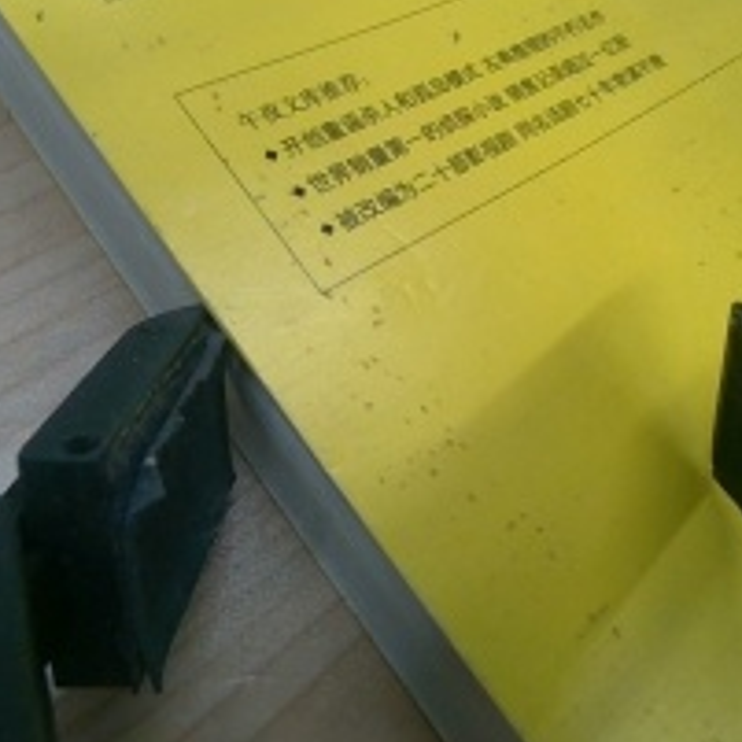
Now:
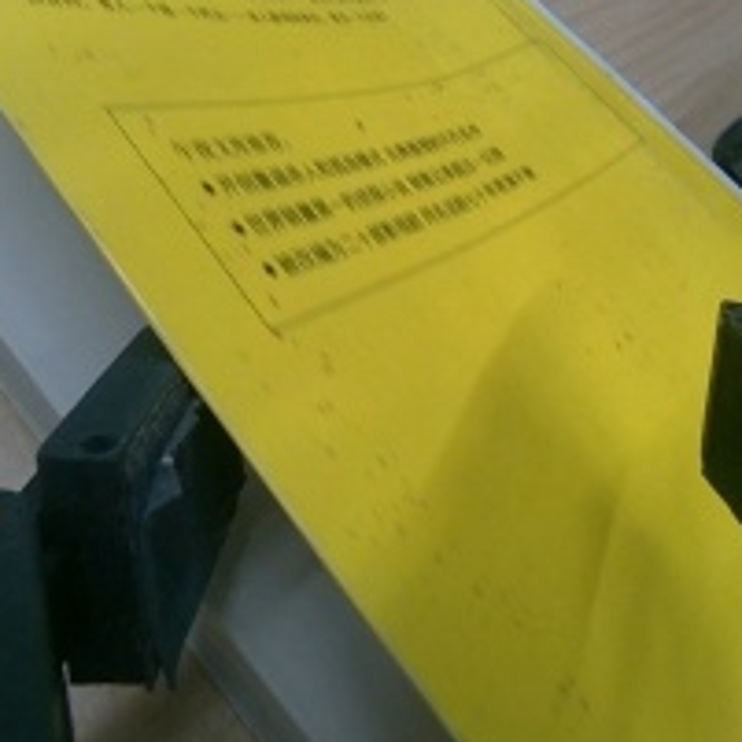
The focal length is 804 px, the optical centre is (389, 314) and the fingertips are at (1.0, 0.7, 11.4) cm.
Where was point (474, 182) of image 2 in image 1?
[588, 80]
